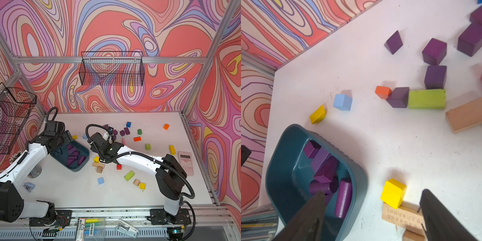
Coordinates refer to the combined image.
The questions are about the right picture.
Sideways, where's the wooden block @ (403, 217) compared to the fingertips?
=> Right by 49 mm.
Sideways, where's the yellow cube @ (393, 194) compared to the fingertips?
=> Right by 33 mm.
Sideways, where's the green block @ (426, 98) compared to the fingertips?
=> Right by 95 mm.
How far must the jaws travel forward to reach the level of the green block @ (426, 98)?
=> 169 mm.
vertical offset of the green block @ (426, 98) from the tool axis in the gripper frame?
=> Up by 12 mm.
